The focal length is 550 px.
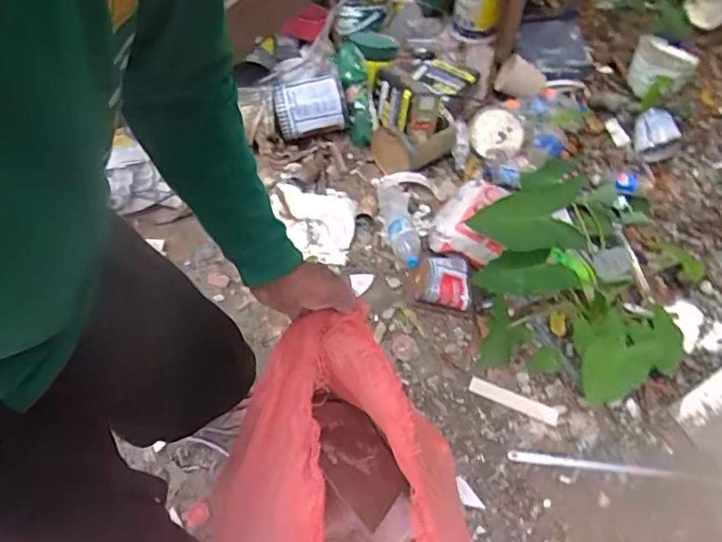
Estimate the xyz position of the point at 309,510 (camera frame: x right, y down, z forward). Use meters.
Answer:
(-0.060, 0.277, 0.642)

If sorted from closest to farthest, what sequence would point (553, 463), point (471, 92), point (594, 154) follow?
point (553, 463)
point (594, 154)
point (471, 92)

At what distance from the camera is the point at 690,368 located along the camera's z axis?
4.383ft

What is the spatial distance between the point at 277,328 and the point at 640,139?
121.9 centimetres

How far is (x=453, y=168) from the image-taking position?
5.470 ft

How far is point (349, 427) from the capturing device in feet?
2.572

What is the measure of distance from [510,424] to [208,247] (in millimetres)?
877

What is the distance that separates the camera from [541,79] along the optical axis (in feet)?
5.893

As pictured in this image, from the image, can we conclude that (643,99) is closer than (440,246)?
No

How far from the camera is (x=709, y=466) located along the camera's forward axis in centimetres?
120.8

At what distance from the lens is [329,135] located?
1694 millimetres

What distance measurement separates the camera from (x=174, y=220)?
1485mm

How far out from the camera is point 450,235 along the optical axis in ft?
4.717

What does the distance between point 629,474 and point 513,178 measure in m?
0.812

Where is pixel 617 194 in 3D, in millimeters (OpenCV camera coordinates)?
(735, -220, 1577)

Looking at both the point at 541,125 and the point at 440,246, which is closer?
the point at 440,246

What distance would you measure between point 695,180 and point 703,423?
2.501 feet

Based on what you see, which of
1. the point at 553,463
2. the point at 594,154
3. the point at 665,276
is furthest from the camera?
the point at 594,154

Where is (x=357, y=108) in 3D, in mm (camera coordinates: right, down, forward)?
(-9, -489, 1669)

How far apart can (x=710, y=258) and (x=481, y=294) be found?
0.636m

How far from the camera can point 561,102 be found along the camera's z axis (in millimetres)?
1779

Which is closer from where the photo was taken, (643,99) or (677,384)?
(677,384)

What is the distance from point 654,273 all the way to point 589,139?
0.487 meters
